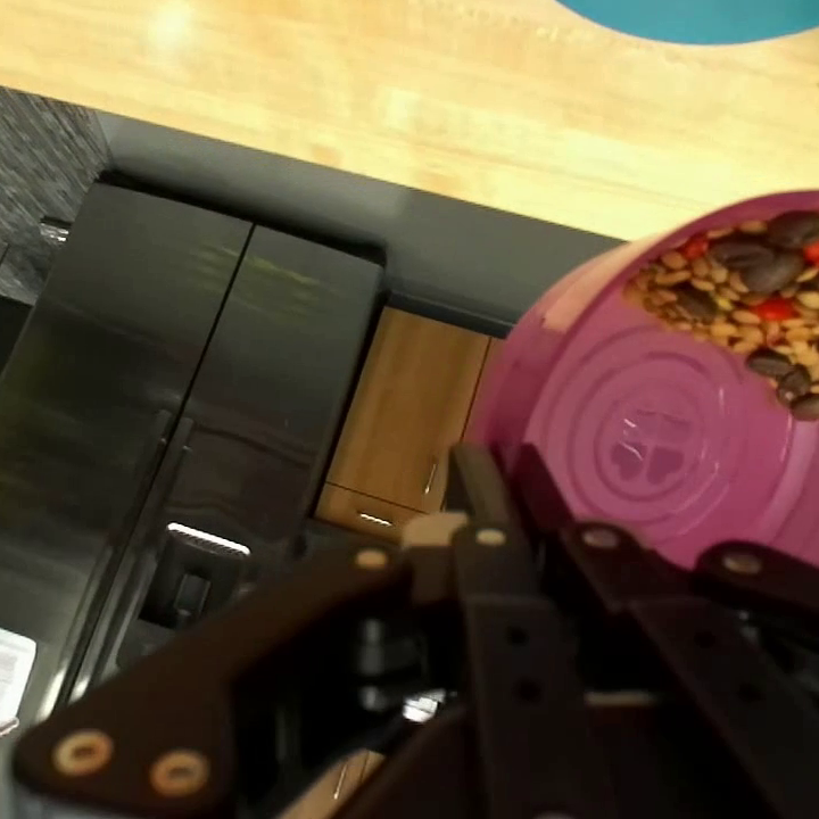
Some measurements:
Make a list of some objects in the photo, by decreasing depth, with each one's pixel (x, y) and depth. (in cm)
1. wooden cabinet: [414, 395], 262.4 cm
2. wooden cabinet: [370, 515], 252.1 cm

